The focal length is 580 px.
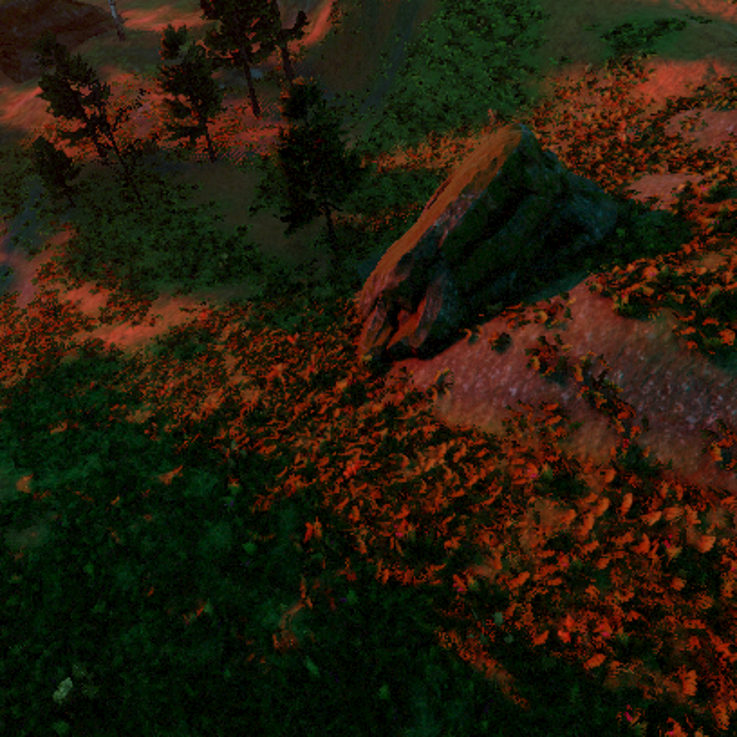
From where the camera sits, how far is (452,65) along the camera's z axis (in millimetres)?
24239

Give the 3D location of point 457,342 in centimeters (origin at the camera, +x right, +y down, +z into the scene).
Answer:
(184, -63, 1264)

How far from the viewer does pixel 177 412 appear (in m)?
14.7

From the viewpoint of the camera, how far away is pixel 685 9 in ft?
71.3

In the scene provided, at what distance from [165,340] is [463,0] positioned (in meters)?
19.7

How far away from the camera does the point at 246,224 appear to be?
74.1 feet

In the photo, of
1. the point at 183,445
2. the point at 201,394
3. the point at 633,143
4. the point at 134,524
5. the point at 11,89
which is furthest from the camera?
the point at 11,89

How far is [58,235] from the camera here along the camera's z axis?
79.0 ft

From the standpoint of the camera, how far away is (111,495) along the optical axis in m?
13.0

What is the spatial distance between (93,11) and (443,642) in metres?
45.8

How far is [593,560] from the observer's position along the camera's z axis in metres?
9.04

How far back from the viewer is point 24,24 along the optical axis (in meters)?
35.0

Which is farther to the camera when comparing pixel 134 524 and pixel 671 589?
pixel 134 524

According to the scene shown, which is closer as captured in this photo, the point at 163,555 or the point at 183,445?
the point at 163,555

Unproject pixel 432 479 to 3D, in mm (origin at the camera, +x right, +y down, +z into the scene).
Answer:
(1071, 1914, 10732)

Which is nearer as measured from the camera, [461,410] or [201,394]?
[461,410]

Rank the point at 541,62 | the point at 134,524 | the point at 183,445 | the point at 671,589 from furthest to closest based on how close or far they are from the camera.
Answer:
the point at 541,62
the point at 183,445
the point at 134,524
the point at 671,589

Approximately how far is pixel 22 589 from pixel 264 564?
198 inches

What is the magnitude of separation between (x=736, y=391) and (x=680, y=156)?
9398 millimetres

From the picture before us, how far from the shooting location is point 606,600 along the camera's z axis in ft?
28.4

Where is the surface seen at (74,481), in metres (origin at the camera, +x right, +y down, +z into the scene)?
(-7.08, 2.67, 13.55)

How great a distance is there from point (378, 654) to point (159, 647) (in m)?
3.88

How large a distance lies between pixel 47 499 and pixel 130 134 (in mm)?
22816
